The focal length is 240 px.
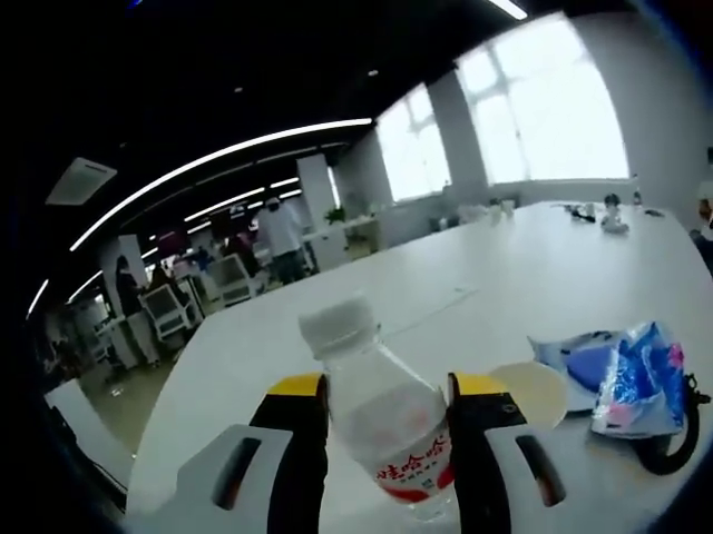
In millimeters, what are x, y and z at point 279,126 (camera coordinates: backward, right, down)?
(-3132, -1717, -2504)

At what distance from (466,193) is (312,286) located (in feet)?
7.20

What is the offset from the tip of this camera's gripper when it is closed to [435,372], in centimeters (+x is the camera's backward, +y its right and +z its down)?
(-15.3, 7.1, 7.3)

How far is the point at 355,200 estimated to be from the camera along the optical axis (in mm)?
5646

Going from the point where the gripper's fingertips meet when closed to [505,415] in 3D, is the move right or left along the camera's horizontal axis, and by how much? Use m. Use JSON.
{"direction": "right", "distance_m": 0.045}

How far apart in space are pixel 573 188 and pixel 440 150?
77.66 inches

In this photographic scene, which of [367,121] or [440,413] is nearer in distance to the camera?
[440,413]

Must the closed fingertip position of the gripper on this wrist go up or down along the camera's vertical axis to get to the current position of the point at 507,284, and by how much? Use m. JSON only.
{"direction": "up", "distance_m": 0.031}

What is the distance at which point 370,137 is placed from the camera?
4371 mm

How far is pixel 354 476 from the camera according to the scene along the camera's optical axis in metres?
0.16

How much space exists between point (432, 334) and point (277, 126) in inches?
164.41

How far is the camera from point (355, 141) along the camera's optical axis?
493.6cm

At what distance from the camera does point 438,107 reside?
2579 mm

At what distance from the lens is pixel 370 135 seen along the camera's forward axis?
14.247 feet

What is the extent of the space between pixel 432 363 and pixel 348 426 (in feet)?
0.76

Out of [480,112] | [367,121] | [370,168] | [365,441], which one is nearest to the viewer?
[365,441]

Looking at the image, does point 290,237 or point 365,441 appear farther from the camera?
point 290,237

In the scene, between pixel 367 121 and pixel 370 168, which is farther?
pixel 370 168

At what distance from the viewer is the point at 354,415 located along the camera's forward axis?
0.09m

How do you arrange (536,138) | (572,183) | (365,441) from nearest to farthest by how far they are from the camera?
(365,441) < (572,183) < (536,138)

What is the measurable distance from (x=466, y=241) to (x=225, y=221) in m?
3.07

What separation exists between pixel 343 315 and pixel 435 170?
11.988ft

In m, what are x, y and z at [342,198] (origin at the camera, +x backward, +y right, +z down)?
(-5.739, -0.977, -1.941)

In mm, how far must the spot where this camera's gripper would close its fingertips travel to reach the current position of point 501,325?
276

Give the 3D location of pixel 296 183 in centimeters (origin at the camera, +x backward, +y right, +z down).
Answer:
(-531.3, -209.6, -229.2)

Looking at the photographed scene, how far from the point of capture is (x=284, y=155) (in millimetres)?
4415

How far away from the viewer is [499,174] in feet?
7.56
